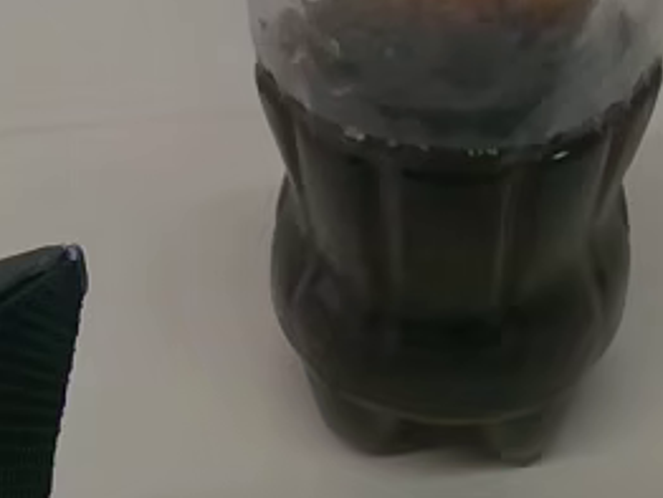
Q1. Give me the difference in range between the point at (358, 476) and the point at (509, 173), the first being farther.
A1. about 2.2 inches

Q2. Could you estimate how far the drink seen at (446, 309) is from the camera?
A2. about 6.2 inches

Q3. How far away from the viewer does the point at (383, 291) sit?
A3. about 6.2 inches

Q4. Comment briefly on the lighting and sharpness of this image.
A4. Dim and somewhat blurry

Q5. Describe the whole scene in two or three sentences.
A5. A clear plastic bottle partly filled with dark liquid stands on a plain, pale surface, with its top cut off by the edge of the photo. A dark, ridged, pointed object, likely a gripper finger, comes in at the lower left.

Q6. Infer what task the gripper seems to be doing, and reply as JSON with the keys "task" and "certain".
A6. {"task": "possibly approaching or moving a bottle of dark liquid", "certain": false}

